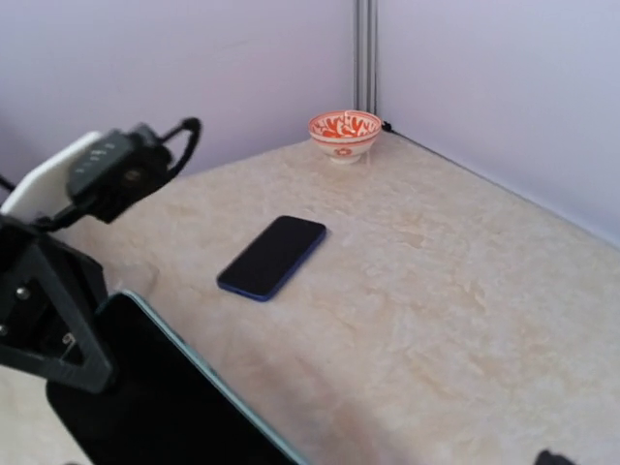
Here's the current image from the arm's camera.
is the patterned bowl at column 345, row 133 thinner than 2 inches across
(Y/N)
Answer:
N
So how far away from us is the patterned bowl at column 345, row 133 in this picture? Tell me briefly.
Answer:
Roughly 31.6 inches from the viewpoint.
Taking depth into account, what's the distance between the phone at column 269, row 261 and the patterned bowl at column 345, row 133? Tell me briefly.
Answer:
Around 13.0 inches, point to point.
